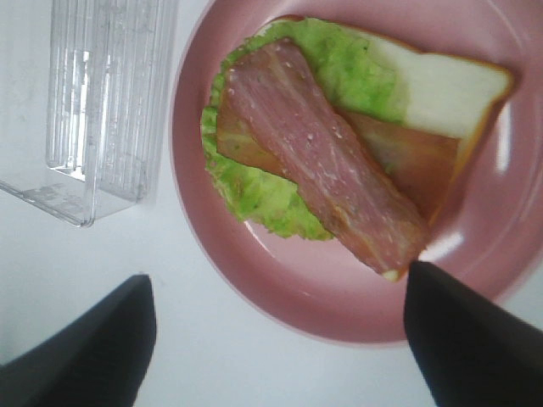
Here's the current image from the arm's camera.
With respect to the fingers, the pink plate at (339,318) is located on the right.
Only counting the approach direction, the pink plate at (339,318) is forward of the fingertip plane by 8.9 centimeters.
